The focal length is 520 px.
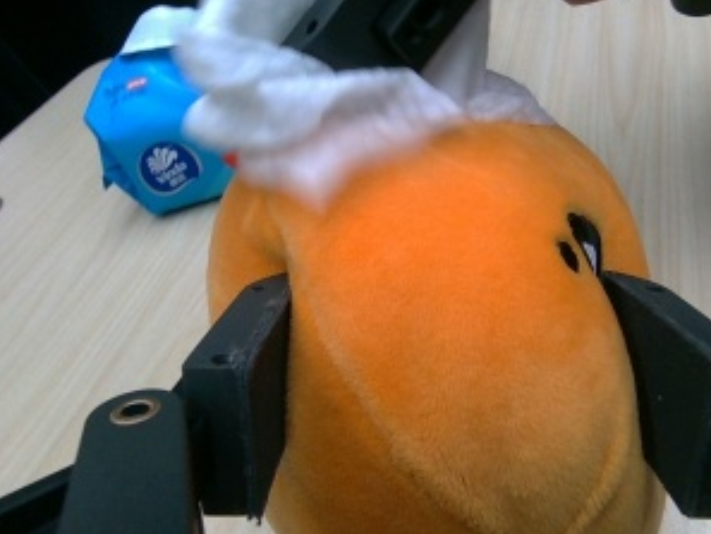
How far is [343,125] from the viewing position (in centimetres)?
10.1

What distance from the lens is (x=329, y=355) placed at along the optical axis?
0.244ft

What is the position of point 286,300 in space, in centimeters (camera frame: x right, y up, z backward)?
(-1.1, -0.5, -8.6)

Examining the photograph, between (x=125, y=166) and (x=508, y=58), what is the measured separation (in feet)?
0.77

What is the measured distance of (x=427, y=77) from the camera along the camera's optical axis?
107mm

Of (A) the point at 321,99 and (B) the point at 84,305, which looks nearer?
(A) the point at 321,99

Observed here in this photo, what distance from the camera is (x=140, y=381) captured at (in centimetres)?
23.8

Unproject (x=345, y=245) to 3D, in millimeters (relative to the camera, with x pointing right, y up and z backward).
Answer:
(-1, 3, -82)

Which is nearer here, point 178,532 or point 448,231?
point 178,532

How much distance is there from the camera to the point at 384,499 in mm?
66

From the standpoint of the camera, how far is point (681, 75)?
25.6cm

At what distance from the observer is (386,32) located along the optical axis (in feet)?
0.31

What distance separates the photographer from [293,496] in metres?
0.08

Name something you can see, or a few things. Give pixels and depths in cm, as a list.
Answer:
- wipe [305, 99]: 9.4 cm
- toy [448, 369]: 6.7 cm

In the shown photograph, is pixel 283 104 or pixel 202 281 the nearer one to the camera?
pixel 283 104

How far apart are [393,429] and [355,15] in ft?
0.23

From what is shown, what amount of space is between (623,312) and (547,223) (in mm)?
19
